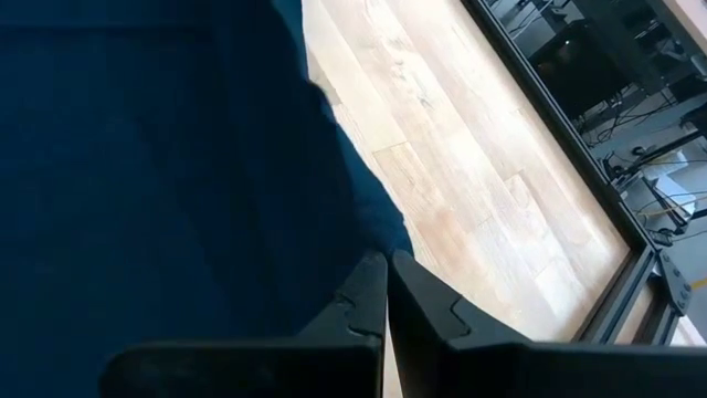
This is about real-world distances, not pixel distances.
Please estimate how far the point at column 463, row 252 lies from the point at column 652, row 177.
~287.0 cm
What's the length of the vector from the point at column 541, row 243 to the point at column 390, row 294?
~33.4 cm
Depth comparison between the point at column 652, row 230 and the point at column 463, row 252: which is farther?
the point at column 652, row 230
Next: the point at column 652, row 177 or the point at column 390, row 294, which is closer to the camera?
the point at column 390, row 294
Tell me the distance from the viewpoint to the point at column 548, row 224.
~38.5 cm
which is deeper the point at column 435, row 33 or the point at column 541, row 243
the point at column 435, row 33
